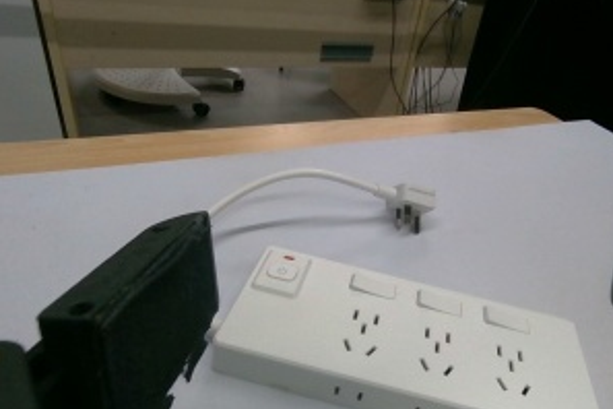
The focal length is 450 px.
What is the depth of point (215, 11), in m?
1.347
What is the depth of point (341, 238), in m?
0.367
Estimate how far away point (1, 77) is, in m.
1.169
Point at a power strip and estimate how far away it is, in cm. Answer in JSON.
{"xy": [442, 360], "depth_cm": 25.4}
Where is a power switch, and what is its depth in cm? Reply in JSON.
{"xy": [283, 269], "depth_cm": 28.6}
